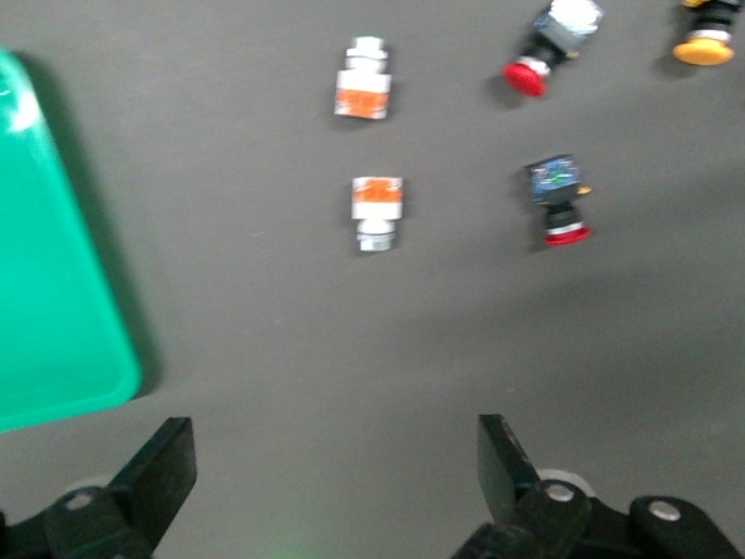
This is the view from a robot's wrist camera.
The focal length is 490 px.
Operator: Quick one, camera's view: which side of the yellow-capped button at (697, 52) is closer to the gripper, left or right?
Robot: Left.
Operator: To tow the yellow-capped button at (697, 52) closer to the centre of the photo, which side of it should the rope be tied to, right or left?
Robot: Left.
